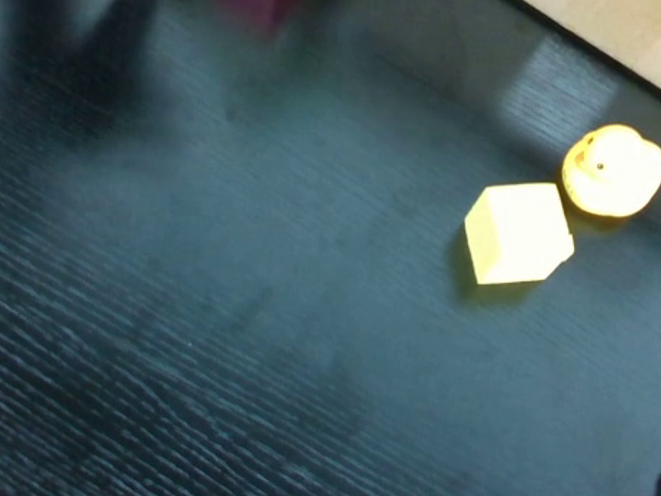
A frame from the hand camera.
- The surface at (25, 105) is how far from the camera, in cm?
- about 42.4 cm
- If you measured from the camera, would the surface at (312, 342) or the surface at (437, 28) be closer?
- the surface at (312, 342)
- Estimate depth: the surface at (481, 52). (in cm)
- about 49.2 cm
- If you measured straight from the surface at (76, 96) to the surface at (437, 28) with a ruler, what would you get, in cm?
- about 19.6 cm
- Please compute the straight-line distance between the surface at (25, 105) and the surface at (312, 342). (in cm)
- about 17.4 cm
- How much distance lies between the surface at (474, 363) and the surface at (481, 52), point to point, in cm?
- about 18.2 cm
